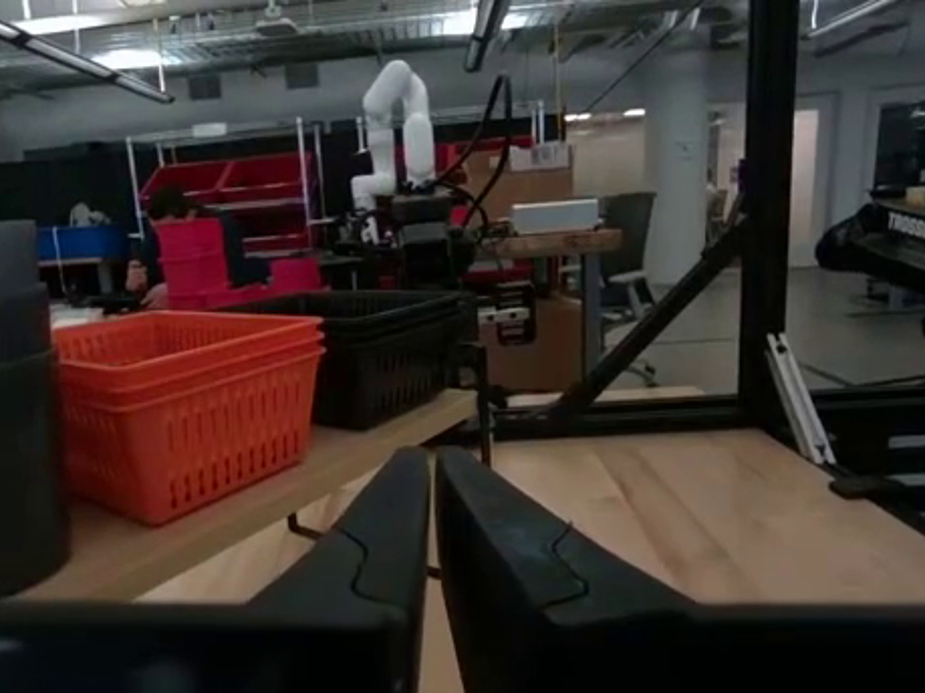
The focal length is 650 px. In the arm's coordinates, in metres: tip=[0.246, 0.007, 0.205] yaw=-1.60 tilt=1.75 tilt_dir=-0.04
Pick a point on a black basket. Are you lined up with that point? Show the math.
Black basket: at (391, 331)
Going straight down, the gripper lands: below the image
Gap right in the image ≈ -0.005 m
Gap up in the image ≈ 0.258 m
Image right, in the arm's axes = (cos(yaw), sin(yaw)) = (cos(-1.60), sin(-1.60)) = (-0.029, -1.000)
Image up, in the arm's axes = (-sin(yaw), cos(yaw)) = (1.000, -0.029)
Move = gap right * image right + gap up * image up = -0.005 * (-0.029, -1.000) + 0.258 * (1.000, -0.029) = (0.258, -0.002) m
Target = tip + move = (0.246, 0.007) + (0.258, -0.002) = (0.504, 0.005) m
Distance to move = sqrt(0.258^2 + (-0.002)^2) = 0.258 m
Lined up (within 0.02 m)? 0.258 >= 0.02, so no
